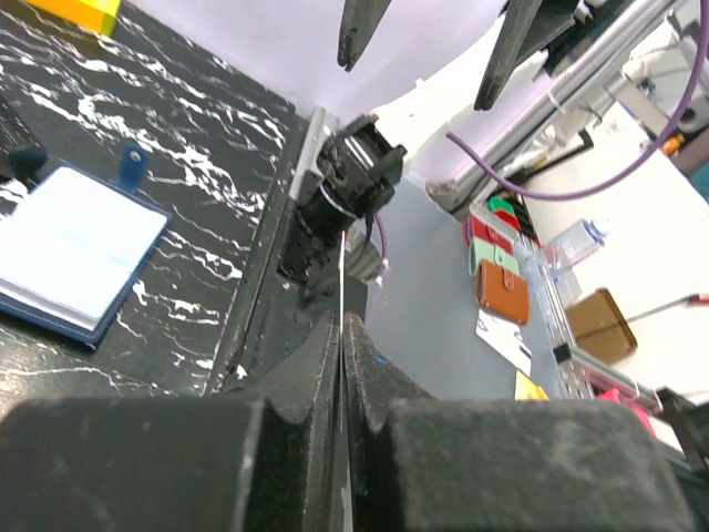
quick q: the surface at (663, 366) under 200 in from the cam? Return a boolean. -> true
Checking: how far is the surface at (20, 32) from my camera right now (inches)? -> 17.9 in
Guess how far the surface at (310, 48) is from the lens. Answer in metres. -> 0.657 m
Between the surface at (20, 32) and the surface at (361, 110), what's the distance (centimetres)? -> 46.6 cm
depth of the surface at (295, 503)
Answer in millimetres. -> 50 mm
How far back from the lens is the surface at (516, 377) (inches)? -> 24.1 in
